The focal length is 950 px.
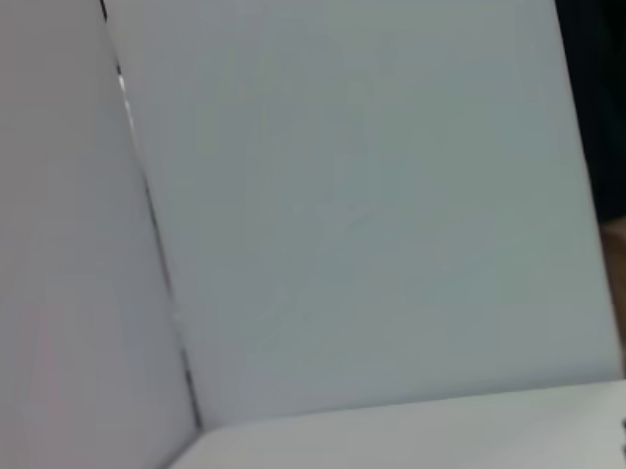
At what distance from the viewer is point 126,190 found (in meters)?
0.854

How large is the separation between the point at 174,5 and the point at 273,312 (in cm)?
29.6

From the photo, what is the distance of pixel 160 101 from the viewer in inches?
34.45

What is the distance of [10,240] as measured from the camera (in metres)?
0.691

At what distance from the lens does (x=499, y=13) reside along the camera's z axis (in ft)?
2.567

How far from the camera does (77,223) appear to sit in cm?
77.4

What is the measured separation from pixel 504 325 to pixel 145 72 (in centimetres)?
39.6

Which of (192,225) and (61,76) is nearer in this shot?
(61,76)

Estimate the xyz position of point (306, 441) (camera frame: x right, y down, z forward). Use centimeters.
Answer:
(-0.5, 18.2, 85.6)

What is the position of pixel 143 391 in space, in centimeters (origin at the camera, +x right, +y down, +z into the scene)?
(-14.4, 13.4, 83.0)

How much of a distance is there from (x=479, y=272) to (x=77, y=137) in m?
0.362

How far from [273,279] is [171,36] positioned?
24.1cm

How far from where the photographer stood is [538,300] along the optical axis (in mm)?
833

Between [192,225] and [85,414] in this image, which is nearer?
[85,414]

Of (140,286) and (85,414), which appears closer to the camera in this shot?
(85,414)

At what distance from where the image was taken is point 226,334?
3.004 feet

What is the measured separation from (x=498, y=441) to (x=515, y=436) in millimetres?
14

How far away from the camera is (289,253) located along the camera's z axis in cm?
88.0

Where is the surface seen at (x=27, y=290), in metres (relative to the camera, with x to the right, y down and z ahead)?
(-0.206, 0.040, 0.702)

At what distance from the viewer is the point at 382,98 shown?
2.702 feet

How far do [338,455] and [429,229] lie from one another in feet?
0.681
